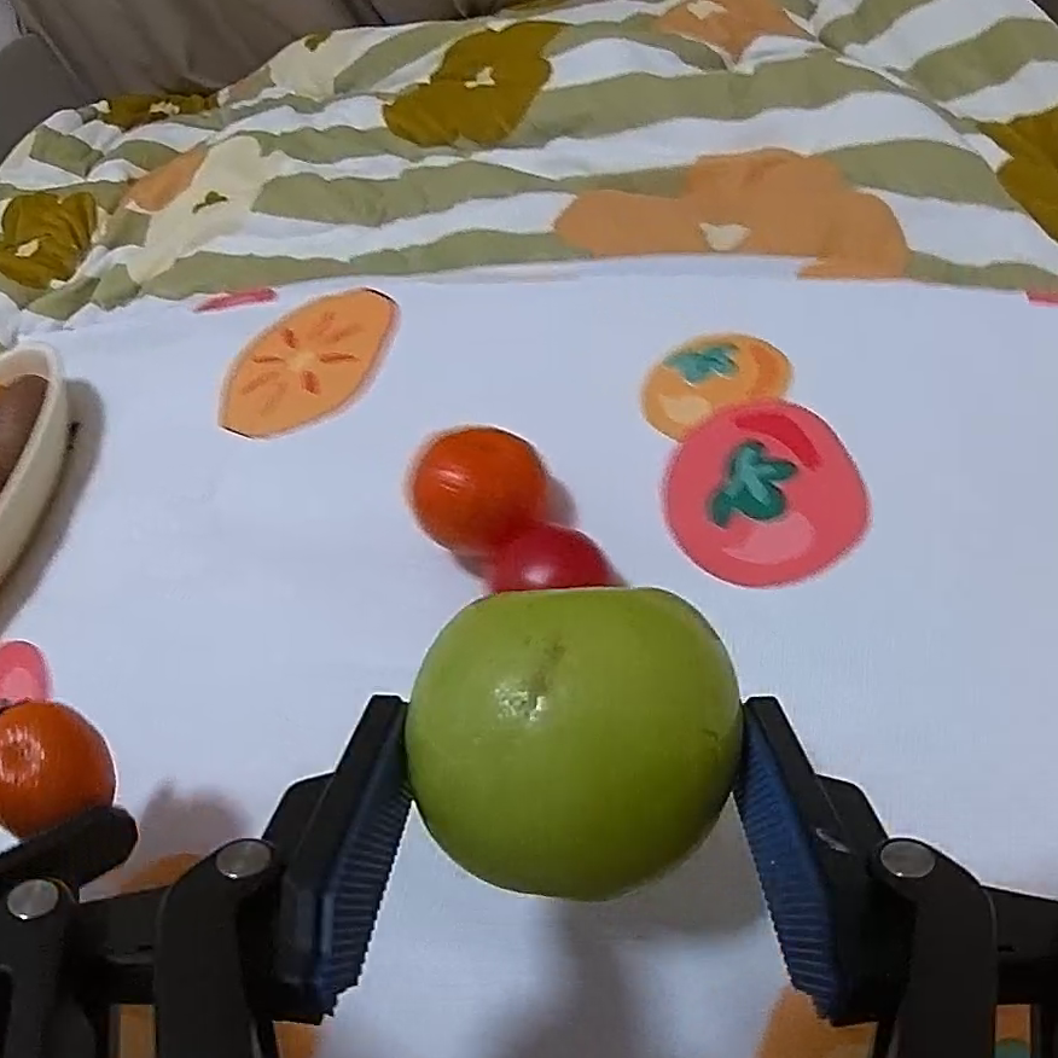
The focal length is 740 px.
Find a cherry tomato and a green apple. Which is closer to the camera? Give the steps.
Cherry tomato: at (548, 553), depth ≈ 18.0 cm
Green apple: at (575, 722), depth ≈ 9.6 cm
Depths: 9.6 < 18.0
Closer to the camera: green apple
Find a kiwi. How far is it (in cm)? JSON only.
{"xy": [11, 412], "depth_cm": 27.9}
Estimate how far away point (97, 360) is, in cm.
35.5
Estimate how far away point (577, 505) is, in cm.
21.7
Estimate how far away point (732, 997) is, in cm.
13.5
